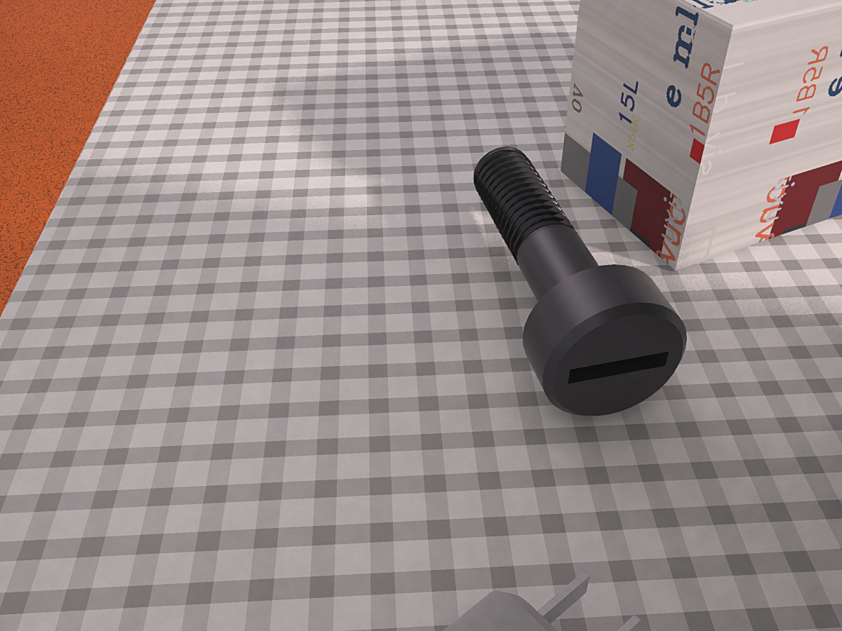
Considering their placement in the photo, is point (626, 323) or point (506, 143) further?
point (506, 143)

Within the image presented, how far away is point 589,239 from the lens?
0.282 meters

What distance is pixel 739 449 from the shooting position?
0.700 feet

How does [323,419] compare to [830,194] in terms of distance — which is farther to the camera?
[830,194]

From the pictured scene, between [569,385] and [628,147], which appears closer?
[569,385]

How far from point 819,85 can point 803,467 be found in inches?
4.40

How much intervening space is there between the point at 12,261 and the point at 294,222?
1.473 m

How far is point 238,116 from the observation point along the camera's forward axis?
1.144ft

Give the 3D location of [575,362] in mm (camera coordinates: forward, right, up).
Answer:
(203, 37, -11)

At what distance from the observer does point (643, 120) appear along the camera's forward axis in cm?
26.0

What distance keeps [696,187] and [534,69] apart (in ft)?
0.505

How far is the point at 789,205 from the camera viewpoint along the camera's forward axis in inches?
10.75

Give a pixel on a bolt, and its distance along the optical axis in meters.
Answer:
(589, 315), 0.198 meters

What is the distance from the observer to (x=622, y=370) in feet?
0.693

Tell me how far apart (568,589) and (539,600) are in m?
0.017

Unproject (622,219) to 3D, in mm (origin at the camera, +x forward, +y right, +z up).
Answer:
(286, 68, 32)

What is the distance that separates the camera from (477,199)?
300mm

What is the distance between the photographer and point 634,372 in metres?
0.211
